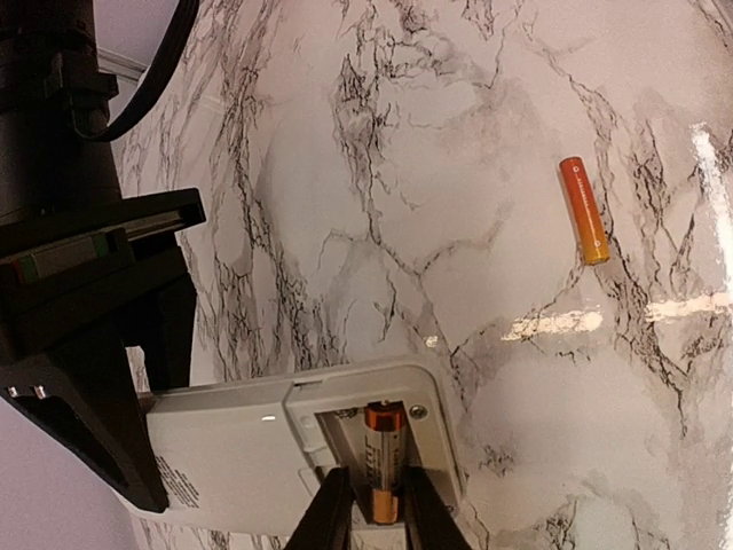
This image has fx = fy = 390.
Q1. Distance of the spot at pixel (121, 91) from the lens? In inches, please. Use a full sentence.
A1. The spot at pixel (121, 91) lies at roughly 22.0 in from the camera.

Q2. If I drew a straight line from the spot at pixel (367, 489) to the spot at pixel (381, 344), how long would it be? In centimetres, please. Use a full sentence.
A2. The 3D distance between the spot at pixel (367, 489) and the spot at pixel (381, 344) comes to 10.3 cm.

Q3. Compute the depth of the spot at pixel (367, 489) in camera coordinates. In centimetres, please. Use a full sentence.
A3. The spot at pixel (367, 489) lies at roughly 9.3 cm from the camera.

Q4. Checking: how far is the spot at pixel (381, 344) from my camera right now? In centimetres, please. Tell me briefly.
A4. The depth of the spot at pixel (381, 344) is 19.3 cm.

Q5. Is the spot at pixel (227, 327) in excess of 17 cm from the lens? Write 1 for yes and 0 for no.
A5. 1

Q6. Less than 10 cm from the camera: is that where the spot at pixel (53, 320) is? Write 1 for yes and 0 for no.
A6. 1

